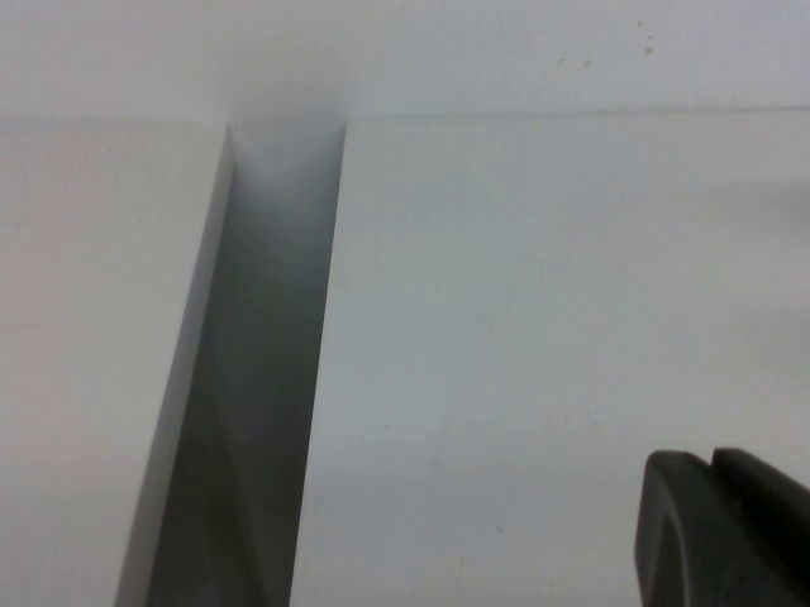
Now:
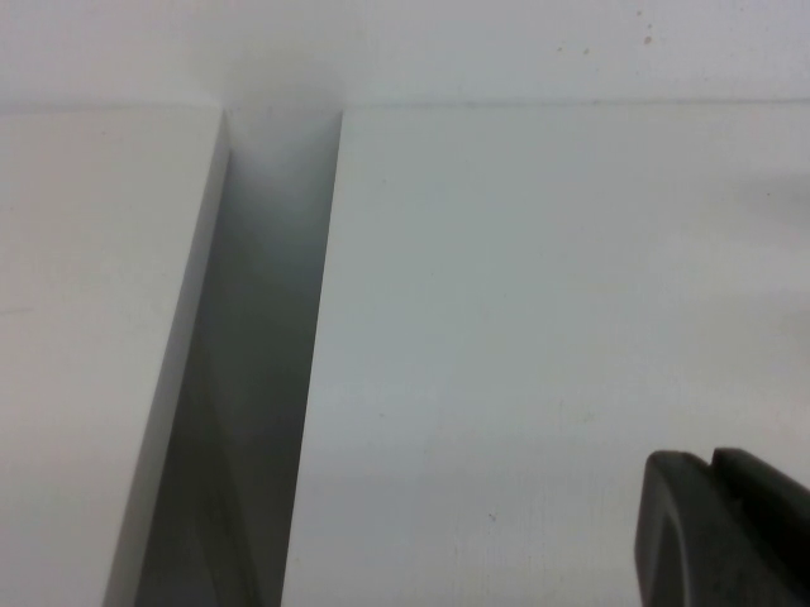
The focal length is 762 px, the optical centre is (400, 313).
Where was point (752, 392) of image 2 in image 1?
[755, 398]
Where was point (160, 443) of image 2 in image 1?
[169, 453]
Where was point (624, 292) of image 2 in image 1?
[627, 300]
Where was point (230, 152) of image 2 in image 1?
[235, 165]
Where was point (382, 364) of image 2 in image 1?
[388, 374]
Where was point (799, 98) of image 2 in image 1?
[799, 105]
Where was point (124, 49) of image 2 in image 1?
[130, 64]
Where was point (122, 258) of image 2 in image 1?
[130, 271]
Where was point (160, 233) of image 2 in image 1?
[167, 245]
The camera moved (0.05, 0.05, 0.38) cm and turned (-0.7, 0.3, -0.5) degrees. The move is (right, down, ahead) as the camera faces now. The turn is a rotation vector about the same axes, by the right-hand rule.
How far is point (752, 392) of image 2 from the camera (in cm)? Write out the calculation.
In image 1: (755, 398)
Lens distortion: small
With the camera's turn undone = (755, 398) rotated by (0.7, -0.3, 0.5) degrees = (749, 391)
Shift in x = 749 - 752 = -3 px, too small to triangulate
Depth by eye ≈ 34.5 cm
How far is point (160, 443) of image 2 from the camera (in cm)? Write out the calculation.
In image 1: (169, 453)
Lens distortion: small
With the camera's turn undone = (169, 453) rotated by (0.7, -0.3, 0.5) degrees = (164, 442)
Shift in x = 164 - 160 = 4 px, too small to triangulate
Depth by eye ≈ 34.3 cm
